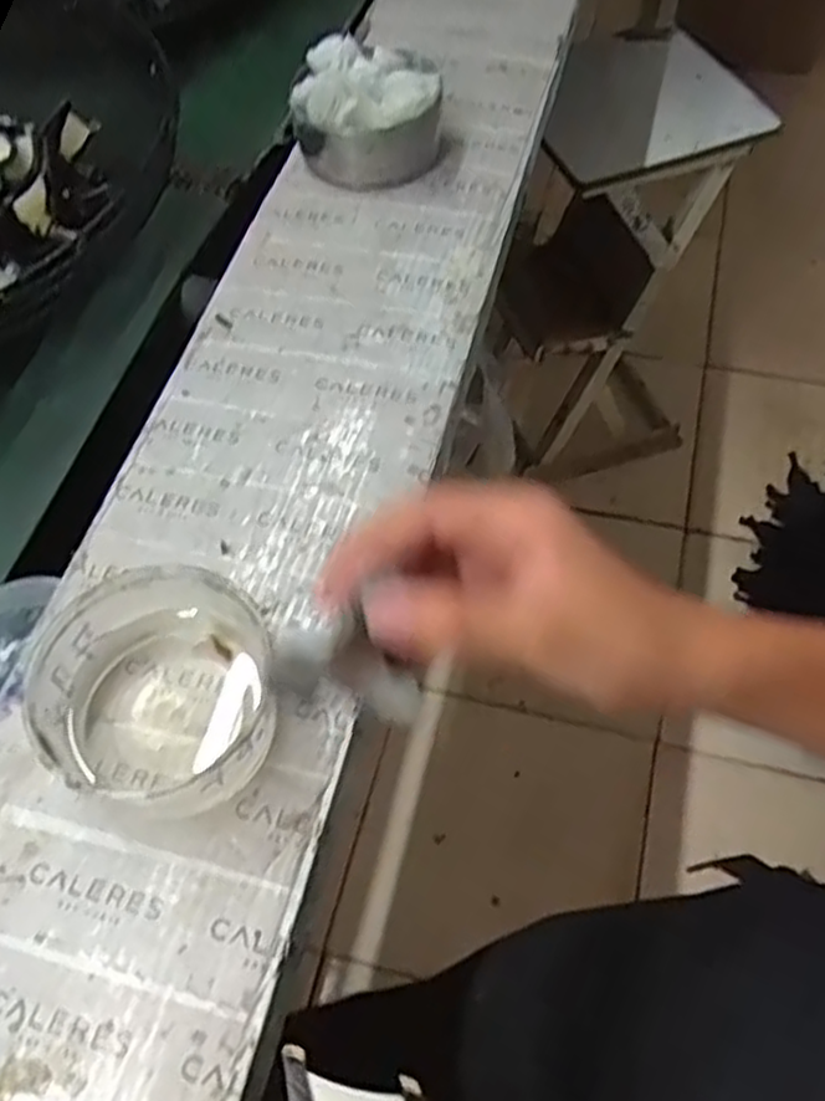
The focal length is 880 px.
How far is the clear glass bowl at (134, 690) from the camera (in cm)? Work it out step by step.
Opposite edges: (21, 702), (277, 702)
Real size ≈ 12.9 cm
Size in the image = 277 − 21 = 256 px
Distance = focal length × real size ÷ size in the image = 880 × 12.9 ÷ 256 = 44.3 cm
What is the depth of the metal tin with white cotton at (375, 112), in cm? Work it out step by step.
Opposite edges: (352, 36), (352, 190)
Real size ≈ 12.3 cm
Size in the image = 190 − 36 = 154 px
Distance = focal length × real size ÷ size in the image = 880 × 12.3 ÷ 154 = 70.3 cm
